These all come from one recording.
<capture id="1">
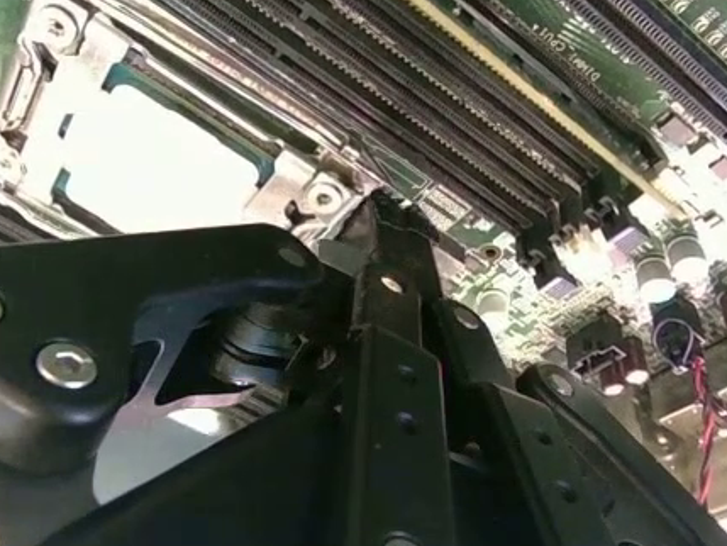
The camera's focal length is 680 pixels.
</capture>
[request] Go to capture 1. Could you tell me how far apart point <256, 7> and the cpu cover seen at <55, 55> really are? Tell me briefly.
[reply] The distance is about 4.9 cm.
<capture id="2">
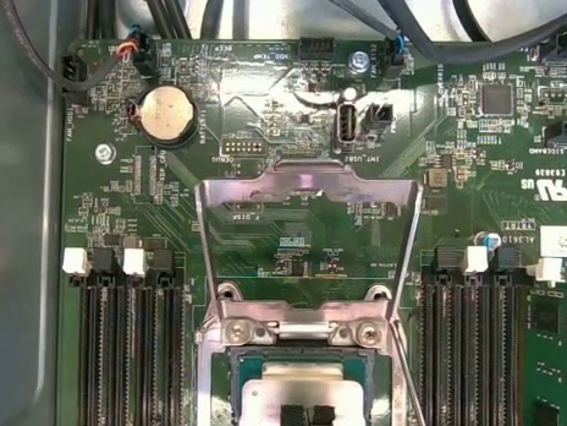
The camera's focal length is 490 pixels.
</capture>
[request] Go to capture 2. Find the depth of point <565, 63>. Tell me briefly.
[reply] It's about 18.5 cm away.
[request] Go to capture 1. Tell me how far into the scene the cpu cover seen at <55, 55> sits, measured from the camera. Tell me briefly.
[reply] The depth is 14.7 cm.
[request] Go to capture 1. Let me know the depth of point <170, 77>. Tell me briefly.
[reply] 14.6 cm or so.
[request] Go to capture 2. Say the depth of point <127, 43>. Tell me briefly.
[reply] Looks like 16.4 cm.
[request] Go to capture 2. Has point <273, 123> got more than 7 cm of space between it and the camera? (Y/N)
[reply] Y
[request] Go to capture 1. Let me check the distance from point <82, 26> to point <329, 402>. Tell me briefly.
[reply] approx 10.1 cm
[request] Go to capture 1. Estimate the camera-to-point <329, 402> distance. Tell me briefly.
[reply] Around 9.1 cm.
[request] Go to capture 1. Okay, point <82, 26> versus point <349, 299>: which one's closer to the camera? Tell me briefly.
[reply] Point <349, 299>, by the look of it.
